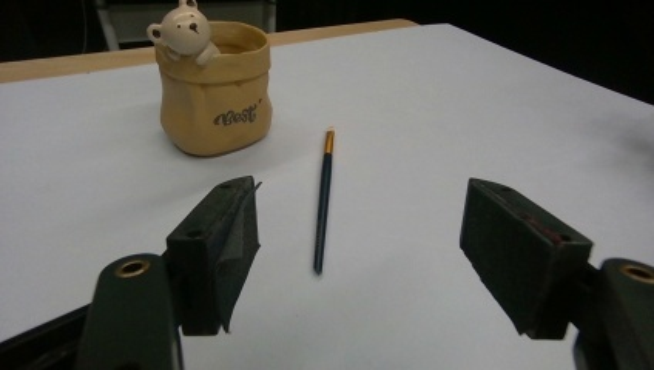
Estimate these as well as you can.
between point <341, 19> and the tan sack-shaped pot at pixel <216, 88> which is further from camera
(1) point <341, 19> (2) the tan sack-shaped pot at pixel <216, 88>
(1)
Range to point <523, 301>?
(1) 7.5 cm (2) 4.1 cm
(1)
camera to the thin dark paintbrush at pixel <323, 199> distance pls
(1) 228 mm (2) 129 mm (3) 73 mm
(1)
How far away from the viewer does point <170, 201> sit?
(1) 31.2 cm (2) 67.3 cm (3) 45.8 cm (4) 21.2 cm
(4)
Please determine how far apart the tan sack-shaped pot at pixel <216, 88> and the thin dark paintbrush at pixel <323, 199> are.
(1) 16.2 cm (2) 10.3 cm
(2)
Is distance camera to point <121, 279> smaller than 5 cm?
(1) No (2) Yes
(1)
